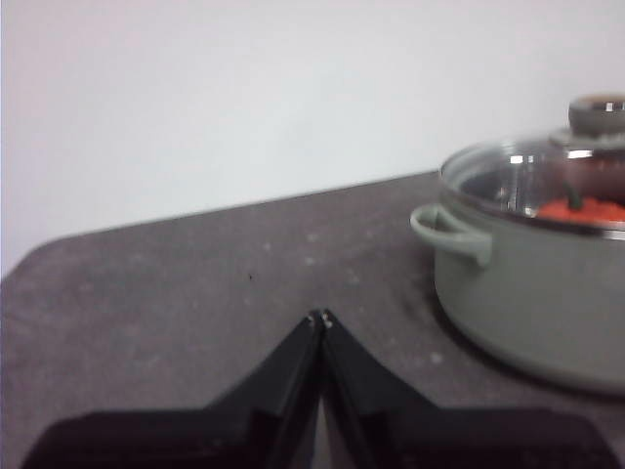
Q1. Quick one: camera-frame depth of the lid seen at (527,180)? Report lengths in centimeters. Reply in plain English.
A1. The range from the camera to the lid seen at (527,180) is 43.7cm.

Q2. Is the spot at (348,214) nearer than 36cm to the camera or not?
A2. no

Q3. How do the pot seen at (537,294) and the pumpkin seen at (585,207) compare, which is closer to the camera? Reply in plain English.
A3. In the depth comparison of the pot seen at (537,294) and the pumpkin seen at (585,207), the closer one is the pot.

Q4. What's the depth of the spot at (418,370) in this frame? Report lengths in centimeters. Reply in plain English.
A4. Relative to the camera, the spot at (418,370) sits at a depth of 36.6cm.

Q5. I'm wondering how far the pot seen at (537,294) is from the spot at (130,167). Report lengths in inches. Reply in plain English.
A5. As the crow flies, the spot at (130,167) to the pot seen at (537,294) is 25.5in.

